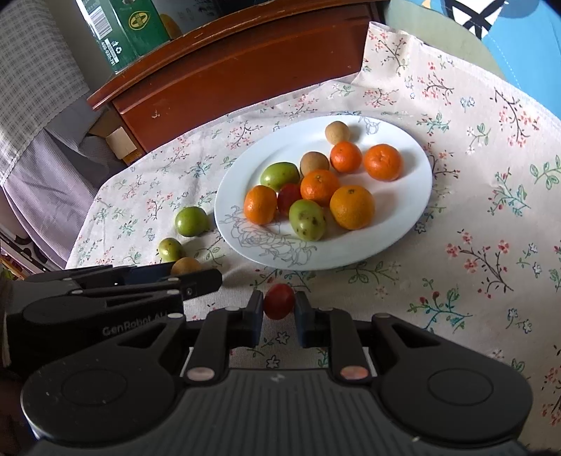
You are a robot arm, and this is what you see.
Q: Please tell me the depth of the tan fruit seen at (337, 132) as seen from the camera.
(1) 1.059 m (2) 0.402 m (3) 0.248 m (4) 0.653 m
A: (3)
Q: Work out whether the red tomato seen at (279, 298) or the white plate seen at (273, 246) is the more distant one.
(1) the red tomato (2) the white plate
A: (2)
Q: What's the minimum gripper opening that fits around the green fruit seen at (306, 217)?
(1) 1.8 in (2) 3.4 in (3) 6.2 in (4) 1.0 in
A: (4)
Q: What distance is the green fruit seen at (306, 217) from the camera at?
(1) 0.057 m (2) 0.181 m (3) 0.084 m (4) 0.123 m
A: (2)
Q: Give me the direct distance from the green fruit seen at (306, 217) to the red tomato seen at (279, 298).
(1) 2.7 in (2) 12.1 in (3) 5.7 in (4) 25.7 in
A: (1)
